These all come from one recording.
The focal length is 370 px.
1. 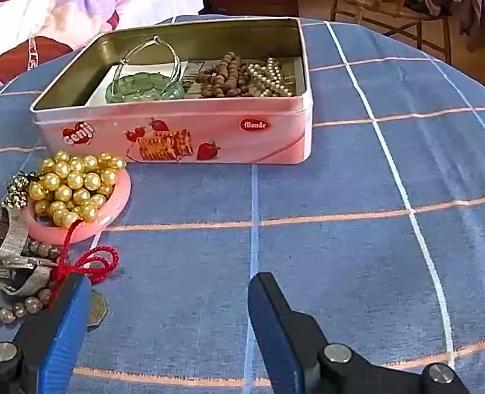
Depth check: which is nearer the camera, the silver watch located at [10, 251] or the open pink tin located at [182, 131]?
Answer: silver watch
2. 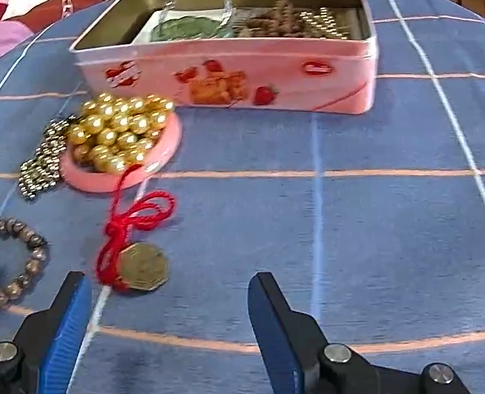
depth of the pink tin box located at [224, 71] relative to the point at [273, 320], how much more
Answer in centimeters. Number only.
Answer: 11.3
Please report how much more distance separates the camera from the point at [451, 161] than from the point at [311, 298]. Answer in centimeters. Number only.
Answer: 3.6
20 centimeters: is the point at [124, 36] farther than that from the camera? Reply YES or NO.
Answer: YES
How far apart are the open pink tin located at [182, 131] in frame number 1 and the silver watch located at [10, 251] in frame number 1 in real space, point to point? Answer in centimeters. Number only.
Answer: 12.7
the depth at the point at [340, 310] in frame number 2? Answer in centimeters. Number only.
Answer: 14.0
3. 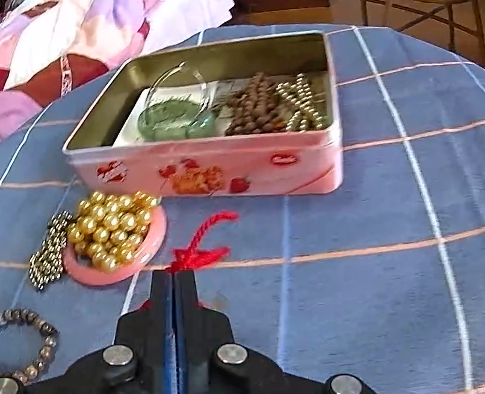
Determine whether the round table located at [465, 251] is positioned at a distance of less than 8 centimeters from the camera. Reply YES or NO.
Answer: NO
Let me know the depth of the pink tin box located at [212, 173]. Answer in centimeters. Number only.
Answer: 23.7
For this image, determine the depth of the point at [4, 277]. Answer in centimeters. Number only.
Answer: 23.2
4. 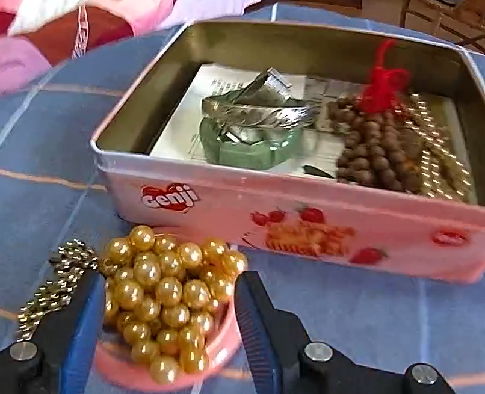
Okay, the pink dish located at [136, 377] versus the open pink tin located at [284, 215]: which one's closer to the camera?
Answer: pink dish
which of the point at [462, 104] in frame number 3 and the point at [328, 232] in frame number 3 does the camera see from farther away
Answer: point at [462, 104] in frame number 3
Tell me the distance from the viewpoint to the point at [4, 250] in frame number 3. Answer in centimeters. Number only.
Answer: 25.1
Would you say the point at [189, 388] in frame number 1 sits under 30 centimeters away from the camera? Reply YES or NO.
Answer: YES
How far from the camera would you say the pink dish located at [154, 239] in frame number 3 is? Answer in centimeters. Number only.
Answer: 22.8
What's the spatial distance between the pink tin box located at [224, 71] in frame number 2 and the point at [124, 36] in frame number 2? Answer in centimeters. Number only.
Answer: 13.1
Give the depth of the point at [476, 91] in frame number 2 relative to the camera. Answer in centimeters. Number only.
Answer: 21.1
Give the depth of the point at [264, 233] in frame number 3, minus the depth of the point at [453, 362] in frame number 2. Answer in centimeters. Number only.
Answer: 10.6
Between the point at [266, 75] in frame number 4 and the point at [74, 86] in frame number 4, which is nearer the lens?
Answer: point at [266, 75] in frame number 4
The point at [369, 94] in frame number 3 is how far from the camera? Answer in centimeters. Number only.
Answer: 29.4
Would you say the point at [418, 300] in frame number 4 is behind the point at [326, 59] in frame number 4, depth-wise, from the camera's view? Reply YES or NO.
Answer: NO
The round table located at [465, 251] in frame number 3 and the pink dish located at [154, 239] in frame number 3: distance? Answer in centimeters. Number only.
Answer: 18.8
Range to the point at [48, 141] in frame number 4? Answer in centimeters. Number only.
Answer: 22.5
